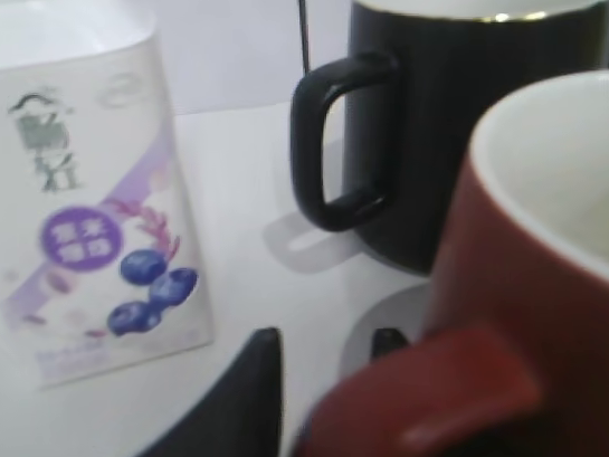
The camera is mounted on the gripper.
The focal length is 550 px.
What's the as-the-crow-flies distance from the black mug seen at (x=446, y=104) to the handle seen at (x=424, y=411) (meters)? -> About 0.109 m
Looking at this photo, what's the depth of the handle seen at (x=424, y=411) (meters)? -> About 0.070 m
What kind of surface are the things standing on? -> A plain white surface
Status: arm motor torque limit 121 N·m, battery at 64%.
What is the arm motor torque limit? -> The arm motor torque limit is 121 N·m.
What is the depth value of point (x=197, y=308) (meters)? -> About 0.163 m
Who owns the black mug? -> Can't tell from the photo
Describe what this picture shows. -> A blurry close-up shows a red mug in front, a black mug behind it, and a carton with blueberries printed on it to the left, with dark gripper tips at the bottom edge.
Which is closest to the camera between point (x=521, y=5) and the black mug seen at (x=446, y=104)? -> The black mug seen at (x=446, y=104)
